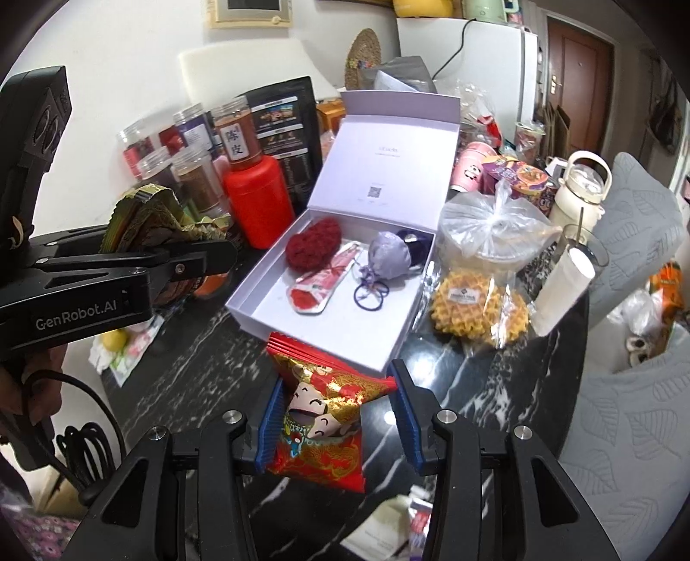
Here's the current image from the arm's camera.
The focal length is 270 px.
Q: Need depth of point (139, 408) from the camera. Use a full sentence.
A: Point (139, 408) has a depth from the camera of 304 mm.
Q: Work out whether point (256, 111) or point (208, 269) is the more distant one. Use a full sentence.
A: Of point (256, 111) and point (208, 269), the one farther from the camera is point (256, 111).
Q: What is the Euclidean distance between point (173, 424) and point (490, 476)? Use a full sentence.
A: In the real scene, point (173, 424) and point (490, 476) are separated by 407 mm, point to point.
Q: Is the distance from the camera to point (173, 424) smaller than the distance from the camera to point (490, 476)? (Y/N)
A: N.
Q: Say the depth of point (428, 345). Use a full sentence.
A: The range from the camera to point (428, 345) is 316 mm.
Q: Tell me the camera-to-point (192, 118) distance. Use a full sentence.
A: Relative to the camera, point (192, 118) sits at a depth of 323 mm.
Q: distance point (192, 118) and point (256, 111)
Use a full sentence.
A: Point (256, 111) lies at a distance from point (192, 118) of about 117 mm.
